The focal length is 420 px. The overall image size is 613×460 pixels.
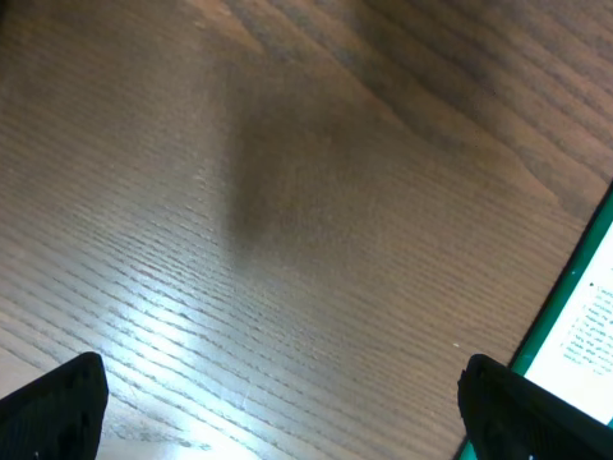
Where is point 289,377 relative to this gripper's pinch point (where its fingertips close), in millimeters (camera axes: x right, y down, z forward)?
(-2, 39, 109)

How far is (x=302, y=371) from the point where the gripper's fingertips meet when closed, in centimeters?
11.5

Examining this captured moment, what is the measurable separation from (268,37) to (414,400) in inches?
7.45

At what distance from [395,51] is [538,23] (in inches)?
2.73

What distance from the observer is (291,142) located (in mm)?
195

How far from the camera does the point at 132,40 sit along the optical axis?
184 mm

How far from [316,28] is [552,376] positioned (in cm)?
19.9

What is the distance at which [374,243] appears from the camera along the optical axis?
0.202 meters

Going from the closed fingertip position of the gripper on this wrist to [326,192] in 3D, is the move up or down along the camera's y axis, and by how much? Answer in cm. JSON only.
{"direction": "up", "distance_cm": 5.2}

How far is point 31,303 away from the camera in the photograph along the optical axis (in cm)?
19.0

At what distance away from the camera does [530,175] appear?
0.677 ft

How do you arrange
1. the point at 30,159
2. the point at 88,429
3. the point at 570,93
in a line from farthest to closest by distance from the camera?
1. the point at 570,93
2. the point at 30,159
3. the point at 88,429

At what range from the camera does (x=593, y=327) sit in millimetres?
203

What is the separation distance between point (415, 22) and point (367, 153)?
0.065 m

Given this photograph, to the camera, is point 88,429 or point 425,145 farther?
point 425,145

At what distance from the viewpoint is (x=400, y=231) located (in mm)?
203

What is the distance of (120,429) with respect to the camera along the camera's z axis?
0.652ft

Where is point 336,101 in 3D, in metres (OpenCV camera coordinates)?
(0.014, -0.060, 0.195)

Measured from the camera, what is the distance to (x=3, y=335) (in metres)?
0.190

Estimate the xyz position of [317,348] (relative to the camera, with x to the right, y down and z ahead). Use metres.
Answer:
(0.005, 0.058, 0.204)

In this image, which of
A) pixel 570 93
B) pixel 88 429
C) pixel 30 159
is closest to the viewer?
pixel 88 429

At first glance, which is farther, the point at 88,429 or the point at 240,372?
the point at 240,372

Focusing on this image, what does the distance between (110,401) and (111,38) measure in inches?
6.80

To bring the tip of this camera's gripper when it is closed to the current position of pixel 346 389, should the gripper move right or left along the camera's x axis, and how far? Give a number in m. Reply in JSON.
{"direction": "right", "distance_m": 0.027}

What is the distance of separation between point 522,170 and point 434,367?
0.105 meters

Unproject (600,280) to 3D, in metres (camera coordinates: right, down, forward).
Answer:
(0.138, 0.024, 0.203)
